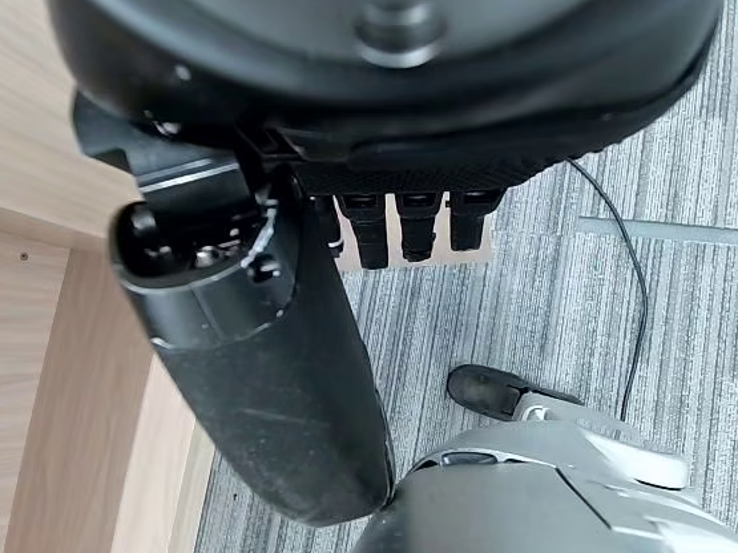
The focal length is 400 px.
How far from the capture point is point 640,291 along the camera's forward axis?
531mm

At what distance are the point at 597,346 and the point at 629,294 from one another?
8.2 centimetres

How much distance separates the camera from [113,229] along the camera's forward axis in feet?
0.21

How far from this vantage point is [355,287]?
2.129 ft

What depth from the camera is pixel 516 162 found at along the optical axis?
0.211ft

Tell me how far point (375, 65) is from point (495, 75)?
1.4 centimetres

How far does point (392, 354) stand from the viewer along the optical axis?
61.2 cm

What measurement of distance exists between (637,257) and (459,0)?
61.3 centimetres

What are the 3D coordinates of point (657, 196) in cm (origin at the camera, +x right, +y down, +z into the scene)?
(39.7, -11.1, 54.5)

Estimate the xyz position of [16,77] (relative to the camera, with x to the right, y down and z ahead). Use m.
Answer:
(-0.158, -0.089, 0.187)

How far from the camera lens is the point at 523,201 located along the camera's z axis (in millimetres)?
595

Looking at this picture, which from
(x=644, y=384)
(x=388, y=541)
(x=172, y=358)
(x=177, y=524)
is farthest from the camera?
(x=177, y=524)

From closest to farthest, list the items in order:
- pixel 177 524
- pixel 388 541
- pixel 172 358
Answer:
1. pixel 172 358
2. pixel 388 541
3. pixel 177 524

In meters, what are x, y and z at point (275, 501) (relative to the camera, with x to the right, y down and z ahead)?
(-0.019, 0.046, 0.081)

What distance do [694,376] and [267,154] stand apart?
63.2cm

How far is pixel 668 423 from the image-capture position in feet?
1.63

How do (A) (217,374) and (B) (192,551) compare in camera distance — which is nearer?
(A) (217,374)

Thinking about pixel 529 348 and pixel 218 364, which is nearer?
pixel 218 364

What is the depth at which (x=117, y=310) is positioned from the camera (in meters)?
0.65

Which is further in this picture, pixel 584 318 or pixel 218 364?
pixel 584 318

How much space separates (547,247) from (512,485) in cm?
53.1

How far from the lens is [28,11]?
0.16m

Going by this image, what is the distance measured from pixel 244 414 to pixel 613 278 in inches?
23.44
